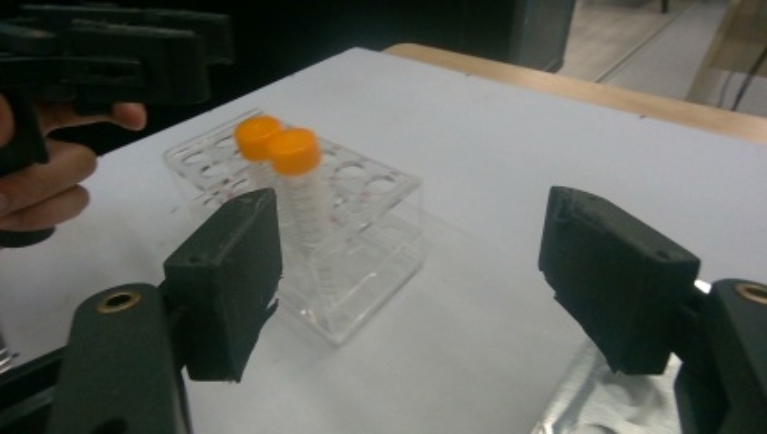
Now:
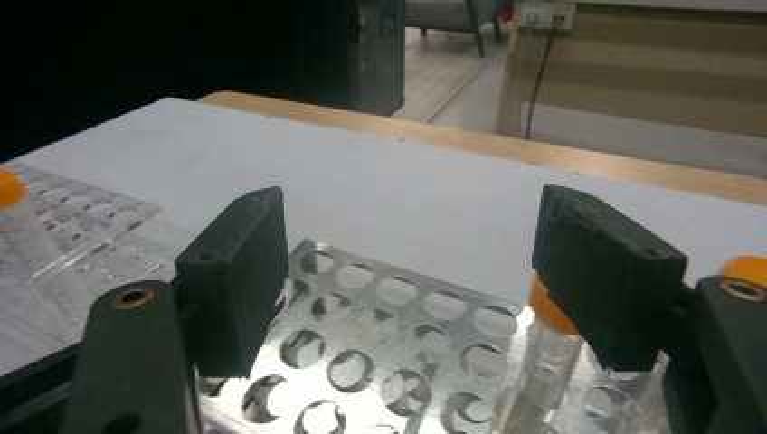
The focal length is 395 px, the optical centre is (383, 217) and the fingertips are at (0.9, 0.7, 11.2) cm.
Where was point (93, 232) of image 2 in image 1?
[354, 203]
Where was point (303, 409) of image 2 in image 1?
out of view
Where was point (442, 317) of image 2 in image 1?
out of view
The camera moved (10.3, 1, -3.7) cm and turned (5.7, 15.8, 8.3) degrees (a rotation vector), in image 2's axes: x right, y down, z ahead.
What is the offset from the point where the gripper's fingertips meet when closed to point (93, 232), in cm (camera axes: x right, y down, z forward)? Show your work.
In image 1: (354, 203)
Lens distortion: small
Corrected for the turn = (354, 203) rotated by (-5.7, -15.8, -8.3) degrees = (240, 256)
Parallax in x = 240 - 93 = 147 px
Pixels from centre = 240 - 383 = -143 px
Depth = (focal length × move right - pixels from centre × move ahead) / parallax = (395 × 10.3 - (-143) × (-3.7)) / 147 = (4068.5 - 529.1) / 147 = 3539.4 / 147 = 24.1 cm
Right of the camera ≈ -17.9 cm
Down from the camera ≈ 0.9 cm
Offset = (right, down, depth) - fingertips = (-17.9, 0.9, 24.1) - (0.9, 0.7, 11.2) = (-18.8, 0.2, 12.9) cm
Would closing now pinch that exact spot? no
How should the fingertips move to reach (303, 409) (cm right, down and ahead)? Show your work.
In image 1: out of view, so can't triangulate
Depth by eye ≈ 14.1 cm
Right of the camera = (x - centre x) × depth / focal length = (303 - 383) × 14.1 / 395 = -2.9 cm
Down from the camera = (y - centre y) × depth / focal length = (409 - 217) × 14.1 / 395 = 6.9 cm
Offset = (right, down, depth) - fingertips = (-2.9, 6.9, 14.1) - (0.9, 0.7, 11.2) = (-3.8, 6.2, 2.9) cm
Would closing now pinch that exact spot? no
